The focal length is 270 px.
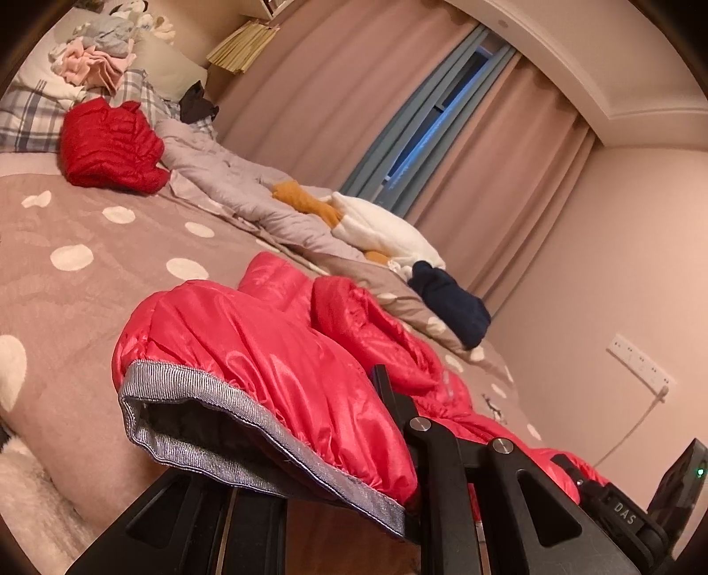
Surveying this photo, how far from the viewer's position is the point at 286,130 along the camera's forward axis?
131.1cm

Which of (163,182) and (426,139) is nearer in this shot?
(163,182)

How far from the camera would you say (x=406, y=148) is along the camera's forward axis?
4.426 ft

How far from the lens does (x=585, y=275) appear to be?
104.3cm

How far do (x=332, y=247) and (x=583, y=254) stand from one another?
1405 mm

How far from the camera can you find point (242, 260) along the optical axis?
19.11 inches

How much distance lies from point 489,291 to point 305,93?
1667 mm

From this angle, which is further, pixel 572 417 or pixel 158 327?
pixel 572 417

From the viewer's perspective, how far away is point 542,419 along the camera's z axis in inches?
36.08

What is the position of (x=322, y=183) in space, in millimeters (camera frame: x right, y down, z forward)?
(-170, -671, 1425)

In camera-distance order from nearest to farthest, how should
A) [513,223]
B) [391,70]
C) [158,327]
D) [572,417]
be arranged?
[158,327] → [572,417] → [391,70] → [513,223]

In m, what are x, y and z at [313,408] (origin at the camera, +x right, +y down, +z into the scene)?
(-0.010, 0.027, 0.065)

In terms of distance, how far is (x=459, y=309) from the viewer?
0.792 metres

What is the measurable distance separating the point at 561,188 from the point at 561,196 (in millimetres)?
57

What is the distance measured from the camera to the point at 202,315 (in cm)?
6.8

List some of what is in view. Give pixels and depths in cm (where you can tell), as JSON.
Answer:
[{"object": "red hooded puffer jacket", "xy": [283, 345], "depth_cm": 7.5}, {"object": "folded red jacket", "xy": [111, 151]}, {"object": "grey quilt", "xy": [230, 186], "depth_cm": 71.0}]

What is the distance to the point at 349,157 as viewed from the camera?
136.5cm

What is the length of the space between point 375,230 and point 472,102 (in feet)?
3.849
